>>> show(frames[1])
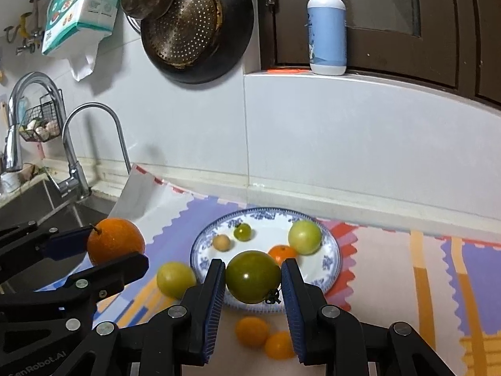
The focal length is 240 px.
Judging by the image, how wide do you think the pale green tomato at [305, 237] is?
roughly 2.0 inches
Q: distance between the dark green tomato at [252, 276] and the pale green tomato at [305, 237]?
roughly 9.2 inches
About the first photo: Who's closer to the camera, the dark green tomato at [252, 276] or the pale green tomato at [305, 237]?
the dark green tomato
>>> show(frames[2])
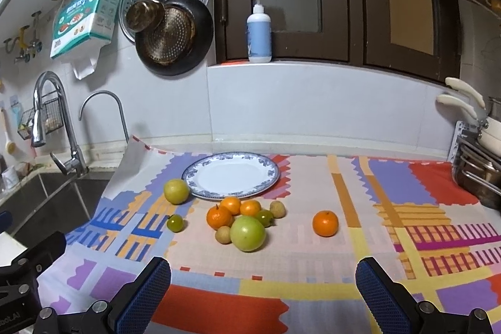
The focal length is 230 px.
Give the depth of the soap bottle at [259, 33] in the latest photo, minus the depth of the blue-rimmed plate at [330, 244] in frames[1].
3.6 inches
